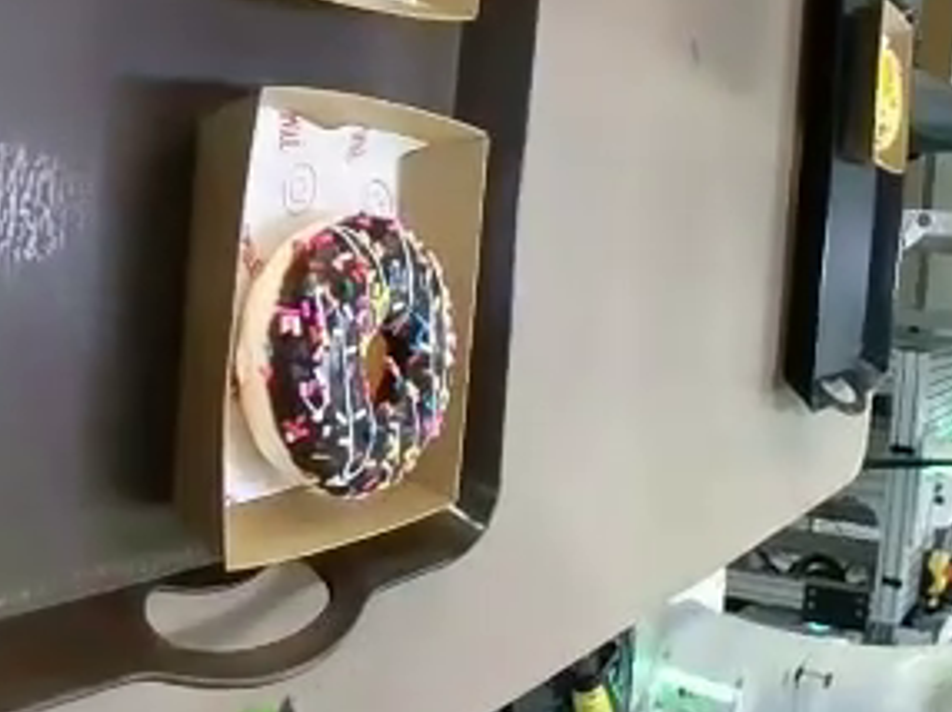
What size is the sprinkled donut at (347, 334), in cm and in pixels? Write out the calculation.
True span ≈ 8.9 cm
Edges: (346, 221), (346, 494)
Span in the image = 494 - 221 = 273 px
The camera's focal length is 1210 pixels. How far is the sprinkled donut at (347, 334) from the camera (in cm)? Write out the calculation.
Depth = focal length × true span / span in the image = 1210 × 8.9 / 273 = 39.4 cm
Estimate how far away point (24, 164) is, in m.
0.295
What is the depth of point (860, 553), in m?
2.841
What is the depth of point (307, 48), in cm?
39.7
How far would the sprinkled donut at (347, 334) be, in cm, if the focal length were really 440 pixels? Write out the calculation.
Depth = focal length × true span / span in the image = 440 × 8.9 / 273 = 14.3 cm
